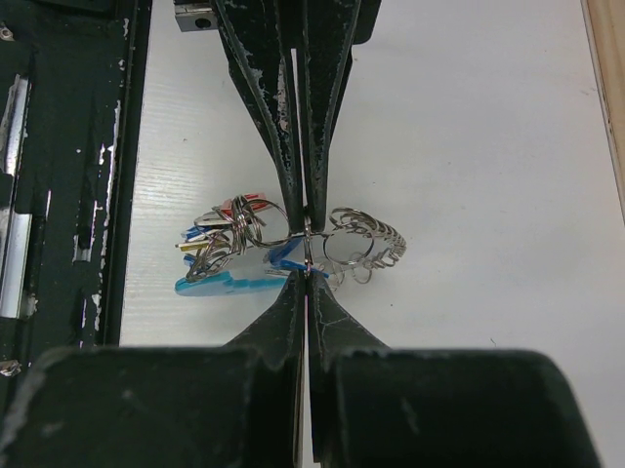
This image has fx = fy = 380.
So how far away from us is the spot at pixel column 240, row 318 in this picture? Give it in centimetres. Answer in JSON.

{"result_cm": 28.5}

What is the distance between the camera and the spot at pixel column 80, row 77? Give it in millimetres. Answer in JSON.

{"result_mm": 279}

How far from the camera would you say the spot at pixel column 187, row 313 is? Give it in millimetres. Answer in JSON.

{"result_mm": 276}

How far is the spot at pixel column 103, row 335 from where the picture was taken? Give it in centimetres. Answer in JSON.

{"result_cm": 25.9}

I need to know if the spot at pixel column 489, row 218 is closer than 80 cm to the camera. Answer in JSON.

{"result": true}

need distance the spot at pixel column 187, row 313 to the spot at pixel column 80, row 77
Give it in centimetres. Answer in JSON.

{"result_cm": 19.2}

